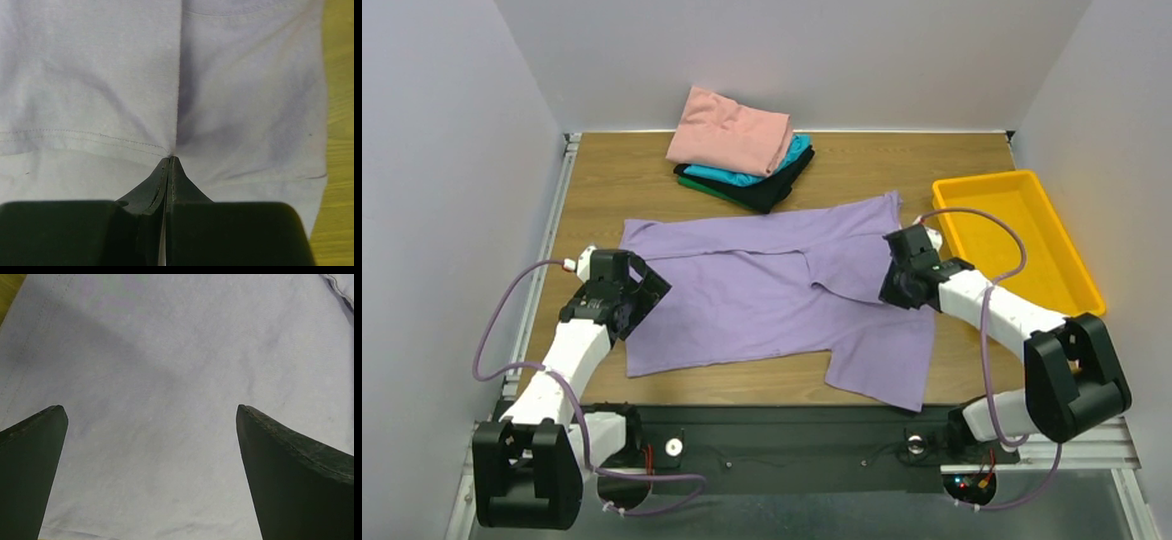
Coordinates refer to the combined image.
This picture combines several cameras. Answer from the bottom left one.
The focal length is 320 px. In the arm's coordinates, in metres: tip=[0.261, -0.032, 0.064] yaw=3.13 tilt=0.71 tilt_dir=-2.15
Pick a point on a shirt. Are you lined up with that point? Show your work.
Shirt: pixel (72, 309)
Spot straight below the gripper: (116, 379)
Offset right in the picture ≈ -0.023 m
Offset up in the picture ≈ 0.044 m
Picture right, in the arm's axes = (cos(yaw), sin(yaw)) = (cos(3.13), sin(3.13)) = (-1.000, 0.012)
Picture up, in the arm's axes = (-sin(yaw), cos(yaw)) = (-0.012, -1.000)
Move = offset right · picture right + offset up · picture up = -0.023 · (-1.000, 0.012) + 0.044 · (-0.012, -1.000) = (0.022, -0.044) m
New position = tip + move = (0.261, -0.032) + (0.022, -0.044) = (0.283, -0.076) m
Distance to move = √(0.022² + (-0.044)²) = 0.049 m
Lined up (within 0.02 m)? 0.049 ≥ 0.02, so no
